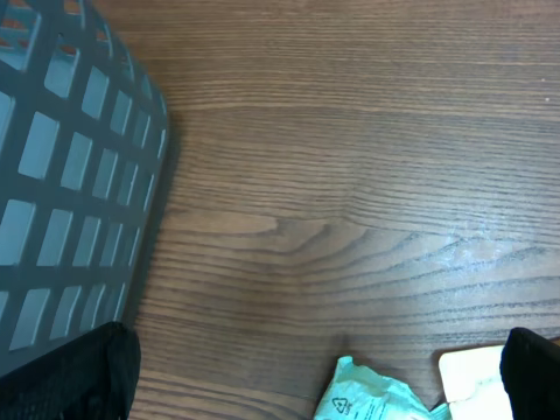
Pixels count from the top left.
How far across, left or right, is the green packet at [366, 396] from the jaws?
About 3.1 cm right, I think.
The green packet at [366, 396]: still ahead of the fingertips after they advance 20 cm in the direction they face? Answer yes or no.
No
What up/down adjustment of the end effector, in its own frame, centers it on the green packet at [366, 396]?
It's 13.3 cm down.
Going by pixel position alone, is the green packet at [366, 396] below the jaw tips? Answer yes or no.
Yes.
